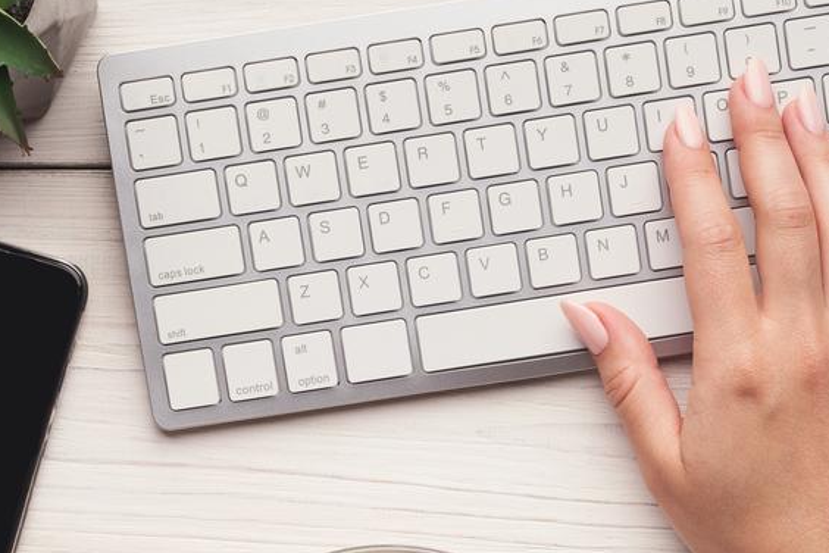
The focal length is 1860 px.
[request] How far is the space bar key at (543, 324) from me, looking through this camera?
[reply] The camera sees the space bar key at (543, 324) at a depth of 22.7 in.
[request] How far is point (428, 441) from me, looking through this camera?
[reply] The camera sees point (428, 441) at a depth of 23.3 in.
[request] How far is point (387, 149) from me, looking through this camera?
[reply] The camera sees point (387, 149) at a depth of 22.6 in.
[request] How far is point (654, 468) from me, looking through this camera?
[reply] The camera sees point (654, 468) at a depth of 22.8 in.
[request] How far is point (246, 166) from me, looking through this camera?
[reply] The camera sees point (246, 166) at a depth of 22.5 in.
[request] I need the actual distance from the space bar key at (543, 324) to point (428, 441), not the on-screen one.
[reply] The Euclidean distance from the space bar key at (543, 324) to point (428, 441) measures 2.1 in.
